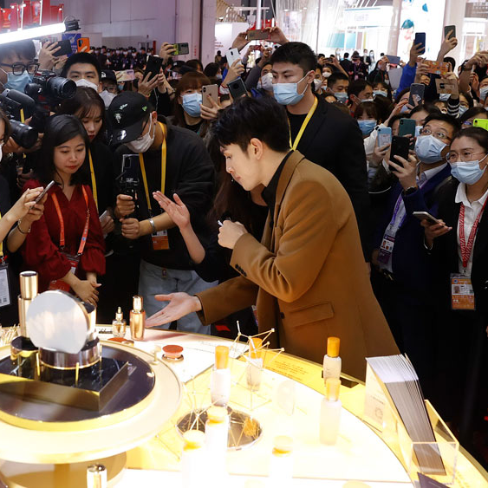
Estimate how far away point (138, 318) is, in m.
1.975
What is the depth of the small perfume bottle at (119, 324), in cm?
202.3
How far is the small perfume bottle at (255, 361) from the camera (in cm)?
171.3
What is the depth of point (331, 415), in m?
1.468
